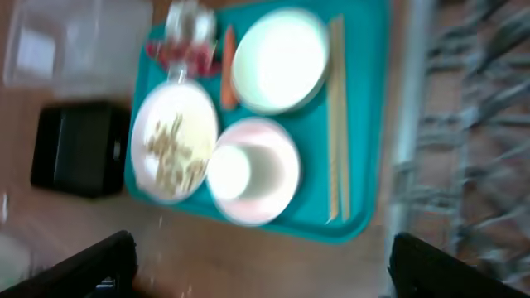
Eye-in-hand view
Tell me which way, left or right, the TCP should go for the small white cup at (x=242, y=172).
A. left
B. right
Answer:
A. left
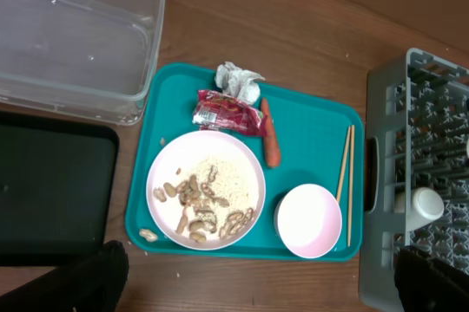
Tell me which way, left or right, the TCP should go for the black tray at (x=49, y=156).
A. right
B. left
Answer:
B. left
